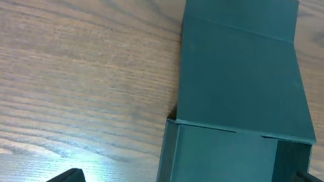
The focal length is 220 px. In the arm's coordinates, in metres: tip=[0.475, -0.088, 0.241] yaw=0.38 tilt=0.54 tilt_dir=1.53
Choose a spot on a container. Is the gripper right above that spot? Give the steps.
Container: pixel (238, 116)
Spot straight below the gripper: (145, 129)
Offset right in the image ≈ 0.115 m
Offset up in the image ≈ 0.023 m
Image right, in the arm's axes = (cos(yaw), sin(yaw)) = (cos(0.38), sin(0.38)) = (0.929, 0.371)
Image up, in the arm's axes = (-sin(yaw), cos(yaw)) = (-0.371, 0.929)
Move = offset right × image right + offset up × image up = 0.115 × (0.929, 0.371) + 0.023 × (-0.371, 0.929) = (0.098, 0.064) m
New position = tip + move = (0.475, -0.088) + (0.098, 0.064) = (0.573, -0.024) m
Distance to move = √(0.098² + 0.064²) = 0.117 m
Lined up (within 0.02 m)? 0.117 ≥ 0.02, so no
